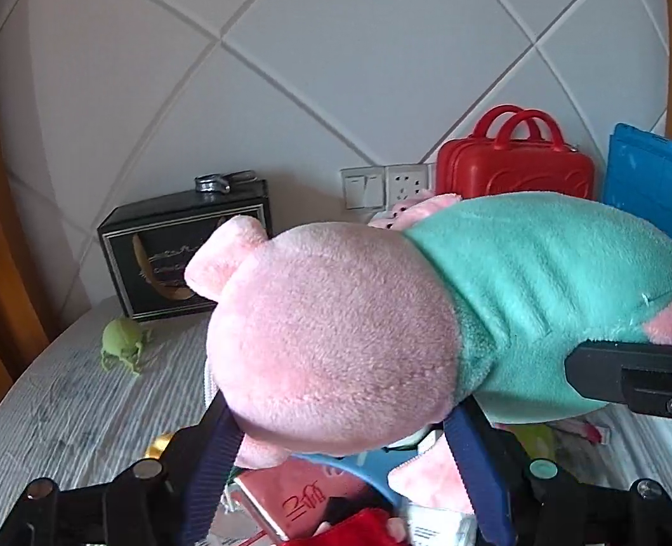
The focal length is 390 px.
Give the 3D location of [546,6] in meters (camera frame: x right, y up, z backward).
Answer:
(0.423, 0.550, -0.569)

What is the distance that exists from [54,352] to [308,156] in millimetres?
563

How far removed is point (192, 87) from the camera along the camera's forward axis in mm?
559

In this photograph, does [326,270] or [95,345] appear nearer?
[326,270]

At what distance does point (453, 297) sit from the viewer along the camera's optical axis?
0.331 feet

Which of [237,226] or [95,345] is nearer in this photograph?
[237,226]

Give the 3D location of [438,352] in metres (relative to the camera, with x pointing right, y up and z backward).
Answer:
(0.025, -0.019, -0.093)

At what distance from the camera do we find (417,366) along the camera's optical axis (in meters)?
0.091

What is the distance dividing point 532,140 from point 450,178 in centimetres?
19.0

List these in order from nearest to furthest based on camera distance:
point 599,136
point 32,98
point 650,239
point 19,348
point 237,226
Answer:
point 650,239 < point 237,226 < point 32,98 < point 19,348 < point 599,136

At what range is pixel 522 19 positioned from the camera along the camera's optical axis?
0.581 meters

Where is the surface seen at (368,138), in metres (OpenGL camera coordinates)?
(0.057, 0.237, -0.657)

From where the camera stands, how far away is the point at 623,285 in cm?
8.5

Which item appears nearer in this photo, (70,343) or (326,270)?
(326,270)

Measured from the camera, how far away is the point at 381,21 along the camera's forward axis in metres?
0.561

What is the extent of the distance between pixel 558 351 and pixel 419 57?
0.652 metres

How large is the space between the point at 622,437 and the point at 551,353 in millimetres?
394

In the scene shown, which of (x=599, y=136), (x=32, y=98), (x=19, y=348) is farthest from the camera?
(x=599, y=136)

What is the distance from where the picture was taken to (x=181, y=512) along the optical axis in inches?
2.48

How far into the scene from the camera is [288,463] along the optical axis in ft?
1.010

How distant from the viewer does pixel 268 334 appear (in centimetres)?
9.5

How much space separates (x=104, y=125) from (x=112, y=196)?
131 mm

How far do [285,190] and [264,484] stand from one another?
0.500m
